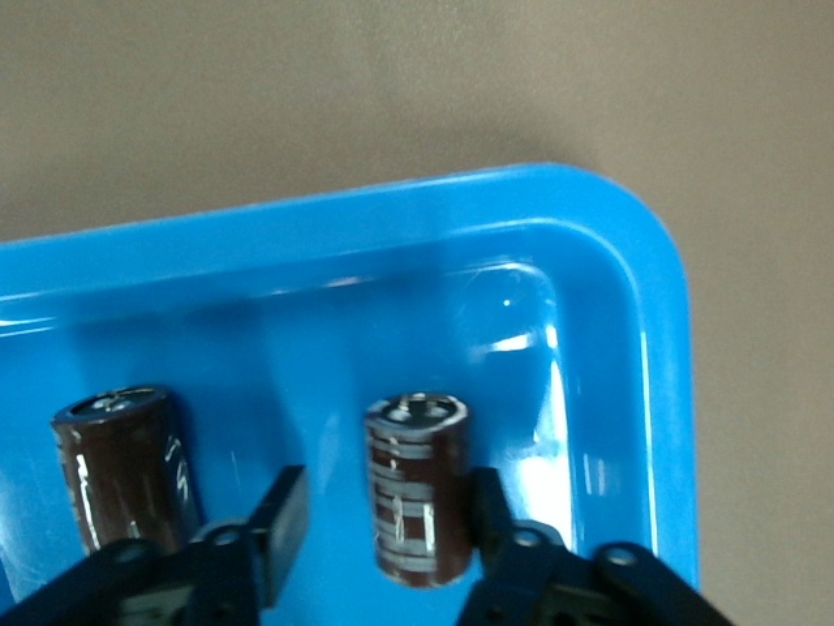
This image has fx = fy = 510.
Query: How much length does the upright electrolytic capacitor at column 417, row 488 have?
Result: 2.1 in
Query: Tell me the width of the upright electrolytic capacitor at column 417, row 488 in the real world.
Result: 1.1 in
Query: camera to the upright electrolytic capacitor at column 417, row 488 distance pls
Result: 5.2 in
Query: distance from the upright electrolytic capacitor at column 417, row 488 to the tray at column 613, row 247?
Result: 3.0 in
